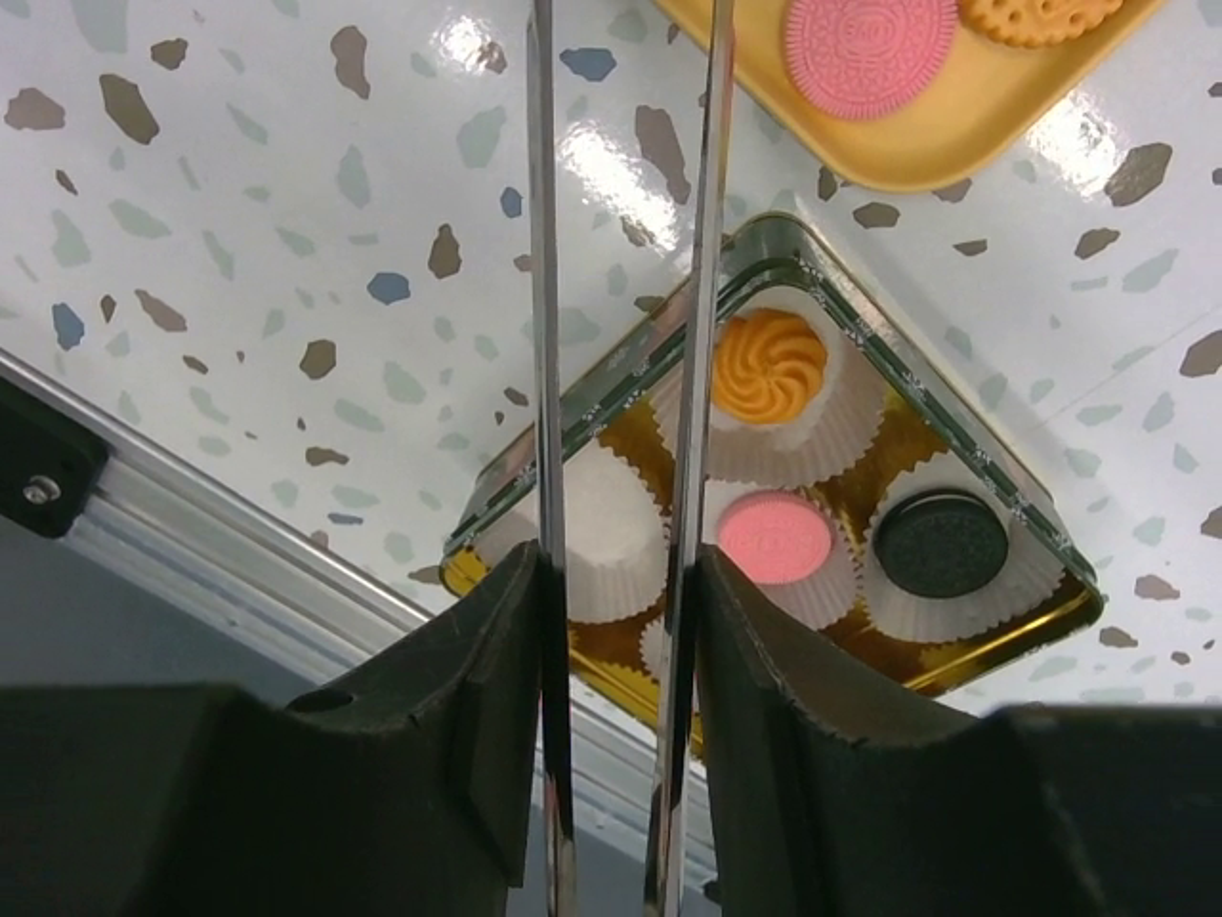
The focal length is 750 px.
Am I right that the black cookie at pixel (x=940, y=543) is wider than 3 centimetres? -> yes
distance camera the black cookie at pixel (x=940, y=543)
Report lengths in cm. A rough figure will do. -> That's 28 centimetres.
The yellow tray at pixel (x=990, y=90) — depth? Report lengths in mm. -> Depth: 207 millimetres.
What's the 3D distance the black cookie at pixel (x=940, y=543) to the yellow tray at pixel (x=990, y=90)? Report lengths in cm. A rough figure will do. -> Around 15 centimetres.
